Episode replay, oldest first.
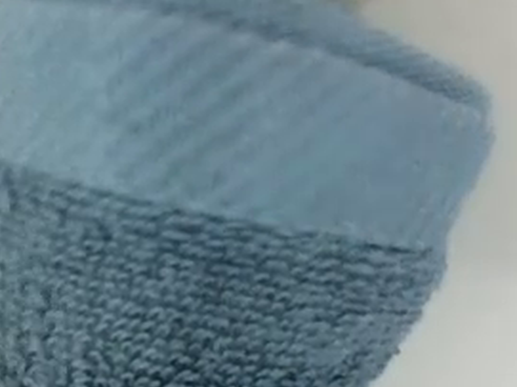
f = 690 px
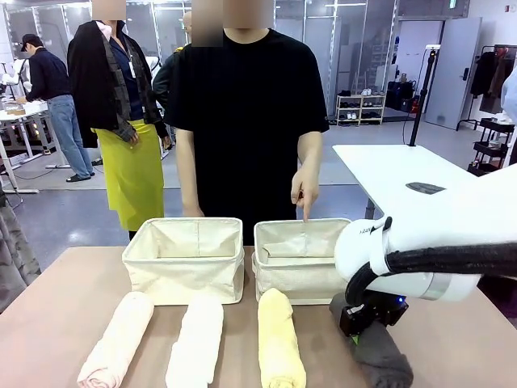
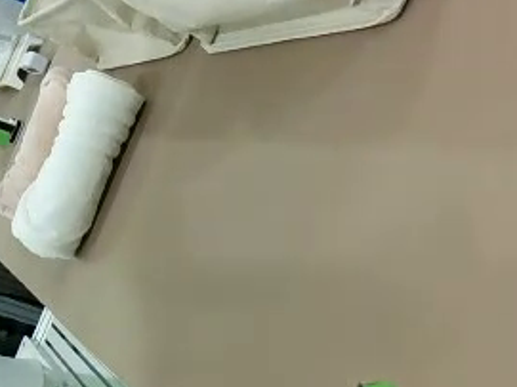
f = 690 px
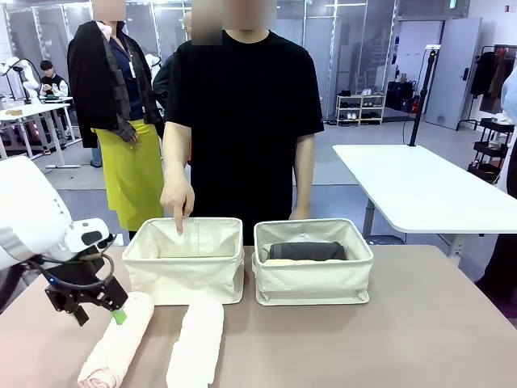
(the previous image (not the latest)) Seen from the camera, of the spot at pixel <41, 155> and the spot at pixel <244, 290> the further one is the spot at pixel <41, 155>.
